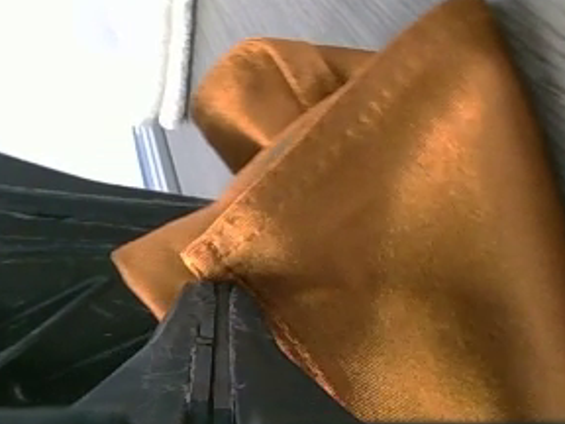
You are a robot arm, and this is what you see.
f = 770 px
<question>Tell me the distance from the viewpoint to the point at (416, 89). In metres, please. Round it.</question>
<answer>0.13 m</answer>
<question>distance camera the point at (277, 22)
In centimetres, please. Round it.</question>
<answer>28 cm</answer>
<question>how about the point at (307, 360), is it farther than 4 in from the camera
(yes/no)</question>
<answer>Yes</answer>
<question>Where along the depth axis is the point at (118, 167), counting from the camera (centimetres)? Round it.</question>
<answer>84 cm</answer>
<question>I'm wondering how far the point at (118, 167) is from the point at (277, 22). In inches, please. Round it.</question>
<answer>23 in</answer>
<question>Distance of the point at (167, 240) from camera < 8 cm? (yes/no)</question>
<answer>No</answer>
